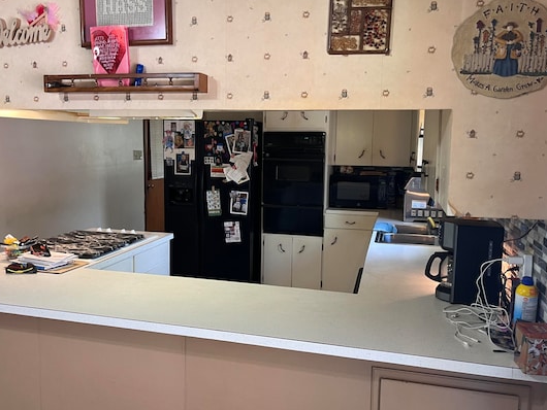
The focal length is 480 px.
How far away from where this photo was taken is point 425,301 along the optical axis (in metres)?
2.08

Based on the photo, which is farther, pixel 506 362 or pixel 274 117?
pixel 274 117

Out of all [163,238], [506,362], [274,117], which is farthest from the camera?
[274,117]

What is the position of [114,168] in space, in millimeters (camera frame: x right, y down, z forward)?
(-1768, -406, 5269)

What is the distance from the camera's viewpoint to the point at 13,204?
3852 mm

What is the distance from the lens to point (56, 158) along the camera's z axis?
170 inches

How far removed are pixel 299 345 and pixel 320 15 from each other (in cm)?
115

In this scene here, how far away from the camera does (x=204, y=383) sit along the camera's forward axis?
1896mm

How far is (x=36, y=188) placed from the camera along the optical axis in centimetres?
410

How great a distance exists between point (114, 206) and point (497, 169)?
4450 mm

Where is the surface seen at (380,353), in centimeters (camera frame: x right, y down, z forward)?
(35, 48, 157)

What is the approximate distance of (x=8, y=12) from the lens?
2034 mm

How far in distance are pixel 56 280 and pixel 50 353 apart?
35 centimetres

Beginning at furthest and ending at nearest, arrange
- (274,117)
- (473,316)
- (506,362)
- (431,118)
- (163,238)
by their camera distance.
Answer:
(274,117), (163,238), (431,118), (473,316), (506,362)

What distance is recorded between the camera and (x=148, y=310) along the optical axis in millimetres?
1876

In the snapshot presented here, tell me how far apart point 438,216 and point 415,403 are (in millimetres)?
2025

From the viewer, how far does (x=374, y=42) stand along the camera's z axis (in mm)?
1656

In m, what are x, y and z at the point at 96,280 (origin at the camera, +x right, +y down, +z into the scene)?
(-0.84, 0.36, 2.26)

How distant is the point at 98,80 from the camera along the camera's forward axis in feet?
6.18

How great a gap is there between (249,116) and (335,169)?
3.40 feet

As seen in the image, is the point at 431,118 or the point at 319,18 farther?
the point at 431,118

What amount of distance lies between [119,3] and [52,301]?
4.06 ft

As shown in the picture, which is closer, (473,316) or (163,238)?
(473,316)
